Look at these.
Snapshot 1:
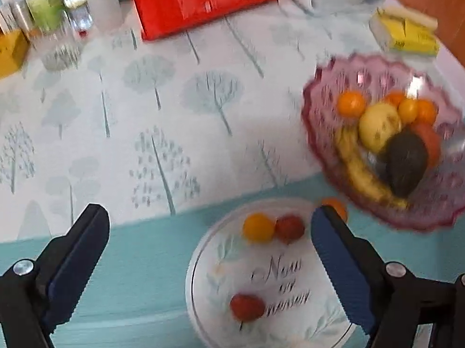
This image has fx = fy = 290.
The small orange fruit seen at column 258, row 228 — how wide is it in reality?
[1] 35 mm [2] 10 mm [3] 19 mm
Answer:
1
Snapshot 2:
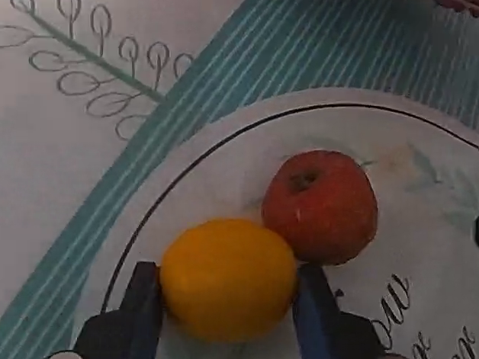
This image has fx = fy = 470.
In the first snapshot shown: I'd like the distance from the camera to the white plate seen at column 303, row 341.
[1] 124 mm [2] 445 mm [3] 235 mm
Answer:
3
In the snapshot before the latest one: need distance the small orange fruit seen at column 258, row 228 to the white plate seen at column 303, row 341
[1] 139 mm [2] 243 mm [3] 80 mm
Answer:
1
